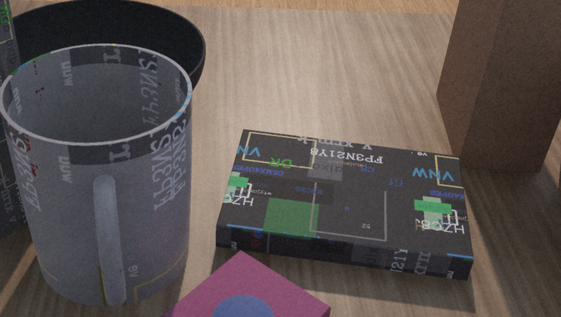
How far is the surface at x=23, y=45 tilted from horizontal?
approximately 62 deg

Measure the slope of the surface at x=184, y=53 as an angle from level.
approximately 57 deg

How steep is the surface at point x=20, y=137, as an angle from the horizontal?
approximately 90 deg

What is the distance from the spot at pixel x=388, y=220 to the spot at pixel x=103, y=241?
approximately 7.4 inches

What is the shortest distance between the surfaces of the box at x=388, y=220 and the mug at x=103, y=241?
approximately 0.6 inches

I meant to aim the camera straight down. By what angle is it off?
approximately 52 deg

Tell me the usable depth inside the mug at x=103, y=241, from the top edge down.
approximately 4.4 inches

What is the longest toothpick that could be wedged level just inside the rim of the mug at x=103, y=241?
approximately 3.5 inches

